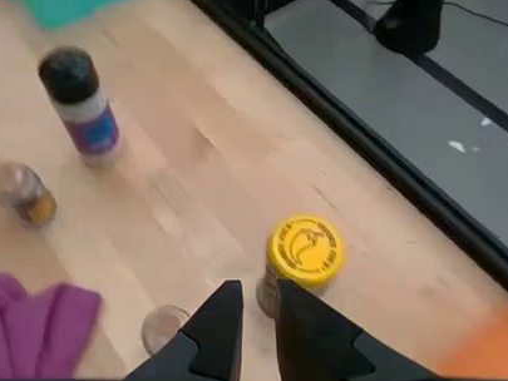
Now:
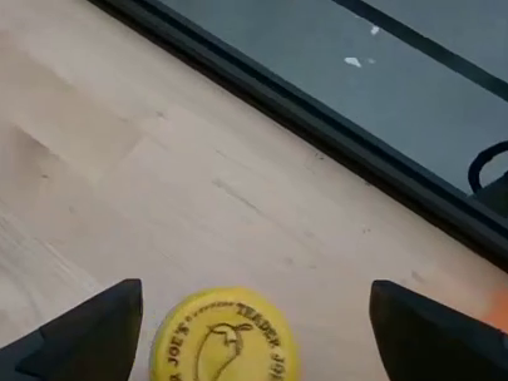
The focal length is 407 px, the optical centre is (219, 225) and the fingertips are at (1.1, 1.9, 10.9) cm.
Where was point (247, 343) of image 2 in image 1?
[319, 242]
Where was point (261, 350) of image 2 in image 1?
[325, 246]
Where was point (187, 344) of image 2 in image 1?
[289, 233]
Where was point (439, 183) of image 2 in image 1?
[471, 220]
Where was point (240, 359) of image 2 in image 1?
[314, 247]
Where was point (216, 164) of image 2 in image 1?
[318, 178]
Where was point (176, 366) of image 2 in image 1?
[282, 241]
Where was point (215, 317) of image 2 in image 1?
[306, 225]
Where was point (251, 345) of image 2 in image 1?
[320, 243]
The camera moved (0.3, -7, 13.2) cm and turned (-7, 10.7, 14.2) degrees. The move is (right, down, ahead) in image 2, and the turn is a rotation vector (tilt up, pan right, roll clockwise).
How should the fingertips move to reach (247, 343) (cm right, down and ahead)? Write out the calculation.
Match in image 1: (319, 242)
Lens distortion: small
Corrected for the turn = (319, 242) rotated by (7, -10.7, -14.2) degrees = (237, 177)
Disparity in y = 177 - 343 = -166 px
Pixels from centre = 177 - 225 = -48 px
Depth = (focal length · move down - pixels from centre · move ahead) / disparity = (407 · (-7) - (-48) · 13.2) / (-166) = (-2849 - (-633.6)) / (-166) = -2215.4 / (-166) = 13.3 cm
Right of the camera = (x - centre x) · depth / focal length = (247 - 219) · 13.3 / 407 = 0.9 cm
Down from the camera = (y - centre y) · depth / focal length = (343 - 225) · 13.3 / 407 = 3.9 cm
Offset = (right, down, depth) - fingertips = (0.9, 3.9, 13.3) - (1.1, 1.9, 10.9) = (-0.2, 2.0, 2.4) cm
Would closing now pinch that exact spot? no
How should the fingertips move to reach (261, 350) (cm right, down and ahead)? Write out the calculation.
Match in image 1: (325, 246)
Lens distortion: small
Corrected for the turn = (325, 246) rotated by (7, -10.7, -14.2) degrees = (243, 180)
Disparity in y = 180 - 350 = -170 px
Pixels from centre = 180 - 225 = -45 px
Depth = (focal length · move down - pixels from centre · move ahead) / disparity = (407 · (-7) - (-45) · 13.2) / (-170) = (-2849 - (-594)) / (-170) = -2255 / (-170) = 13.3 cm
Right of the camera = (x - centre x) · depth / focal length = (261 - 219) · 13.3 / 407 = 1.4 cm
Down from the camera = (y - centre y) · depth / focal length = (350 - 225) · 13.3 / 407 = 4.1 cm
Offset = (right, down, depth) - fingertips = (1.4, 4.1, 13.3) - (1.1, 1.9, 10.9) = (0.3, 2.2, 2.4) cm
Would closing now pinch that exact spot? no
